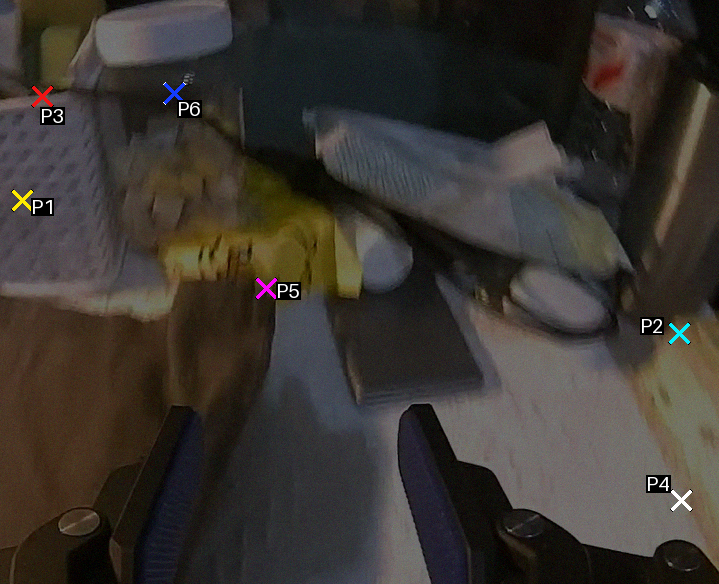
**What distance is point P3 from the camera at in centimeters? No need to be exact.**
20 centimeters

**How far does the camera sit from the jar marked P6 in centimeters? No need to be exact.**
22 centimeters

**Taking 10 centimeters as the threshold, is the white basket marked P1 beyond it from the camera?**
yes

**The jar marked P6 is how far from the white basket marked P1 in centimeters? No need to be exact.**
9 centimeters

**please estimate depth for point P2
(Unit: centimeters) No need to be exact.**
24 centimeters

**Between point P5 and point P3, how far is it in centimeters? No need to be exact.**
14 centimeters

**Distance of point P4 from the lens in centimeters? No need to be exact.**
22 centimeters

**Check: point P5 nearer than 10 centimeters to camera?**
no

